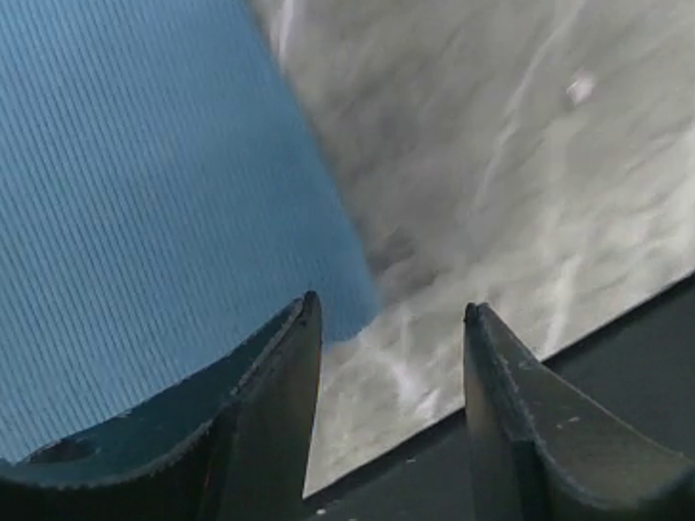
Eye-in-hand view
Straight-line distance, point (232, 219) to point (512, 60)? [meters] 0.082 m
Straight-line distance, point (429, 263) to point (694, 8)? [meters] 0.106 m
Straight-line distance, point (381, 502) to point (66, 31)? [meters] 0.148 m
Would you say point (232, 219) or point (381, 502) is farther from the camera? point (381, 502)
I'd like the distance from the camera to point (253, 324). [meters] 0.191 m
